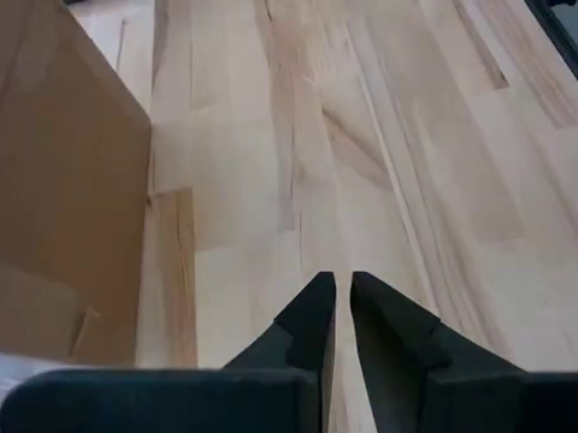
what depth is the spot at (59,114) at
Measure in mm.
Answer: 281 mm
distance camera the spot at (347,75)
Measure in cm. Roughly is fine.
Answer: 43 cm
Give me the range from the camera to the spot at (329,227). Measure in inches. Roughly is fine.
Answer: 14 in
